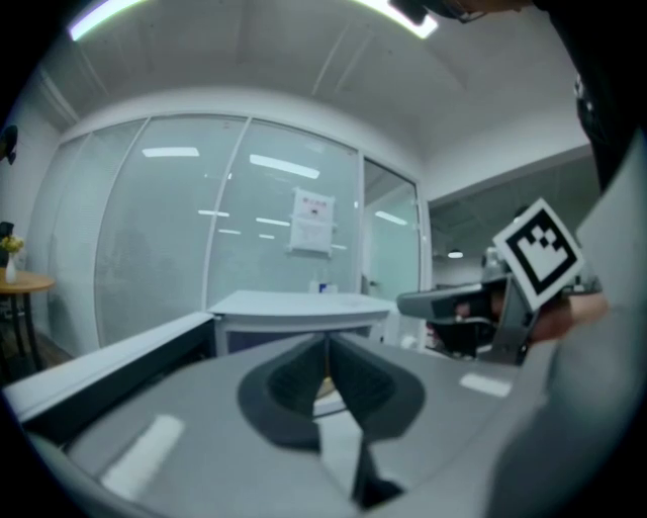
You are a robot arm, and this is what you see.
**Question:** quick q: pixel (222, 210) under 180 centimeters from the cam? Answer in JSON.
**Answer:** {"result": true}

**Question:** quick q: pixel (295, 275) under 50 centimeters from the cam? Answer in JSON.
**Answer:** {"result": false}

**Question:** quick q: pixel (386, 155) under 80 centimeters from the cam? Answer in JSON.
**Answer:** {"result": false}

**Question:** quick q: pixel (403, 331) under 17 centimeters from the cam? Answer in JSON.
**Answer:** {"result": false}

